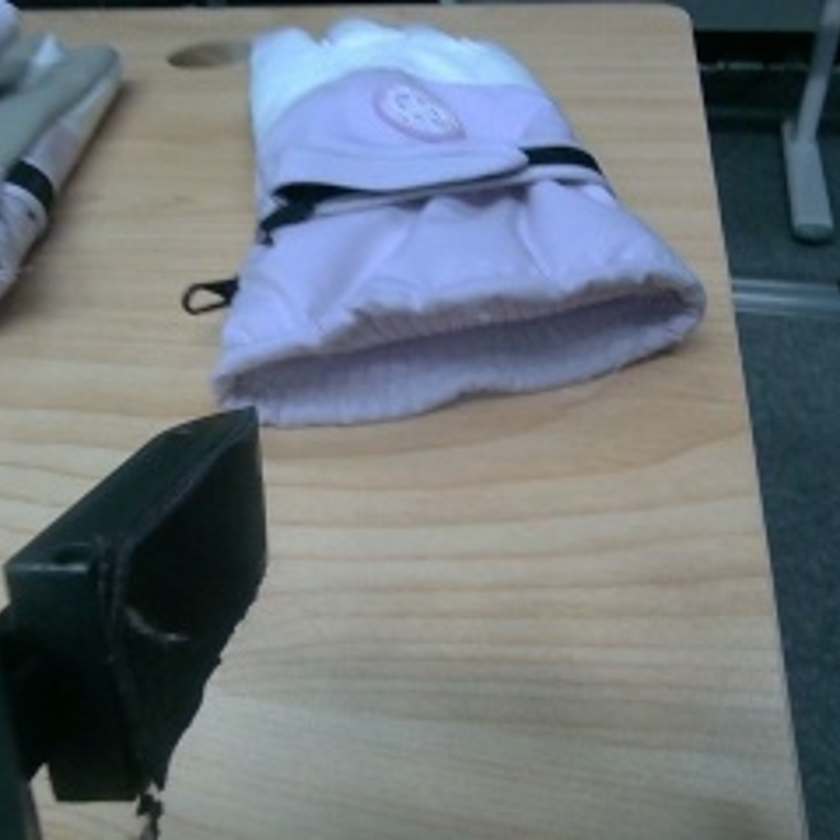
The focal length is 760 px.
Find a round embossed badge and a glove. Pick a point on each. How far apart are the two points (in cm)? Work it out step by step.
Round embossed badge: pixel (411, 110), depth ≈ 24.2 cm
Glove: pixel (453, 271), depth ≈ 17.5 cm
Offset in the image plane ≈ 6.7 cm
Depth offset = 24.2 − 17.5 = 6.7 cm
Distance = √(offset in the image plane² + depth offset²) = √(6.7² + 6.7²) = 9.5 cm
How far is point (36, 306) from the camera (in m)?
0.231
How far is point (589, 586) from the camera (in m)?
0.147
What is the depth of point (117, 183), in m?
0.292
